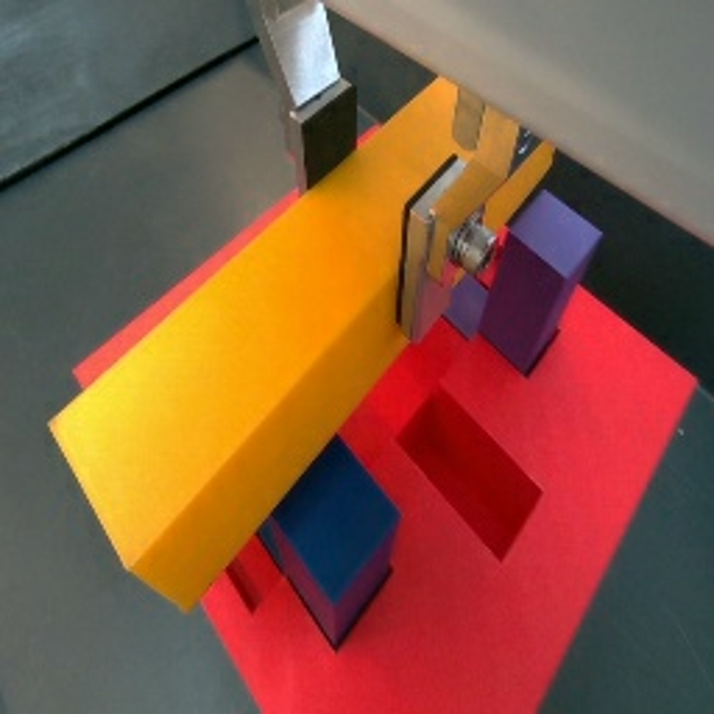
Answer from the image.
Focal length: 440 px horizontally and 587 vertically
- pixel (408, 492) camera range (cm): 19.5
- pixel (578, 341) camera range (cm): 23.2
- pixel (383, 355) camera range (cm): 13.9
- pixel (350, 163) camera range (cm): 14.2
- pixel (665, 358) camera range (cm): 22.7
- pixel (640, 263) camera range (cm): 28.0
